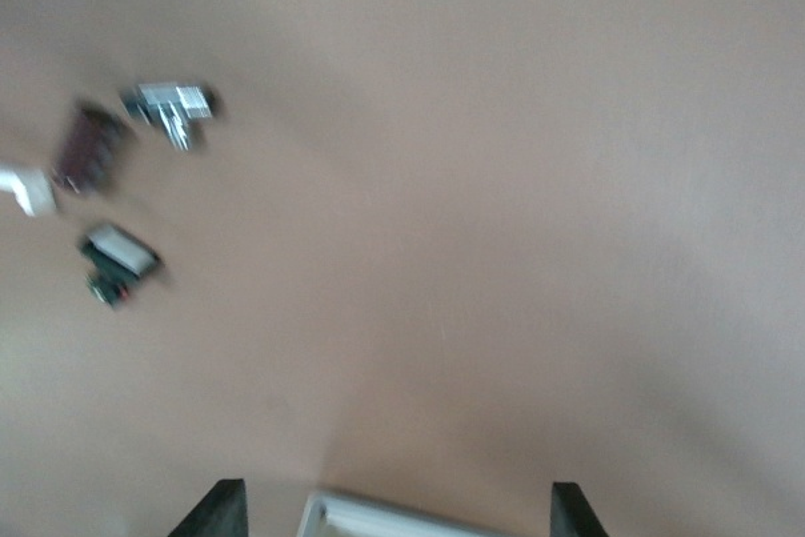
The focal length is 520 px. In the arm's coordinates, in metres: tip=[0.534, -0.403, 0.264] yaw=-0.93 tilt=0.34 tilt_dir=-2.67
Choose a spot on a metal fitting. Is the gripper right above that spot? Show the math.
Metal fitting: at (167, 105)
Going straight down, the gripper lands at: (436, 255)
Offset right in the image ≈ -0.182 m
Offset up in the image ≈ 0.116 m
Image right, in the arm's axes = (cos(yaw), sin(yaw)) = (cos(-0.93), sin(-0.93)) = (0.598, -0.802)
Image up, in the arm's axes = (-sin(yaw), cos(yaw)) = (0.802, 0.598)
Move = offset right × image right + offset up × image up = -0.182 × (0.598, -0.802) + 0.116 × (0.802, 0.598) = (-0.016, 0.215) m
New position = tip + move = (0.534, -0.403) + (-0.016, 0.215) = (0.518, -0.188) m
Length of the move = √((-0.016)² + 0.215²) = 0.216 m
Lined up (within 0.02 m)? 0.216 ≥ 0.02, so no
